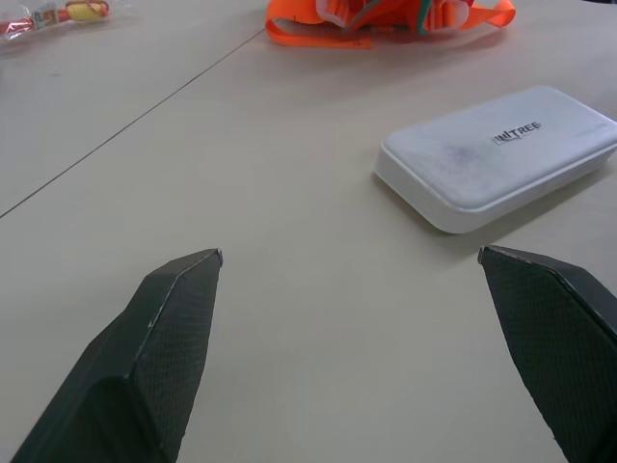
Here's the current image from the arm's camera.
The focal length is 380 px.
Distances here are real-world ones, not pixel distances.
* **the point at (180, 285) to the point at (410, 151) straight line:** 19.0 cm.
* **range the point at (523, 124) to the point at (176, 279):** 26.5 cm.
* **the point at (176, 279) distance to camera:** 7.2 cm.
